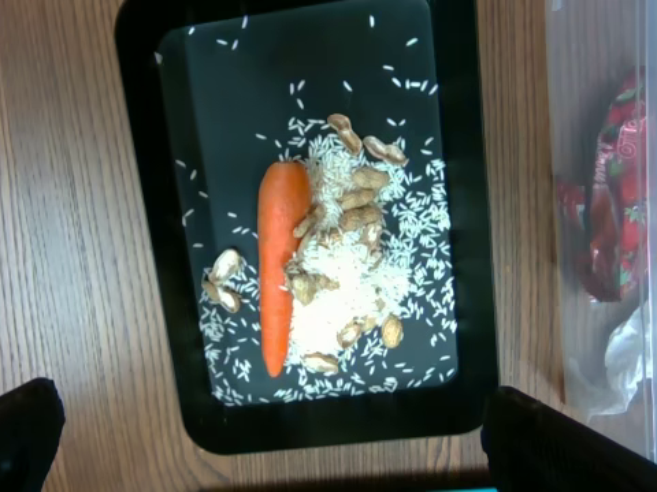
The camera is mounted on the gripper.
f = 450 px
To aim at the black tray at (438, 410), must I shift up or down in what my camera sees? Answer: down
Looking at the image, how far left or right of the fingertips is the black tray at (438, 410)? Measure in cm. Answer: 11.0 right
Does the TCP fall short of the black tray at (438, 410) after 7.3 cm along its heading? Reply YES or NO. Answer: YES.
How far away is the carrot at (286, 196) from the hand's fingertips? Measure in cm. Digits only. Answer: 17.2
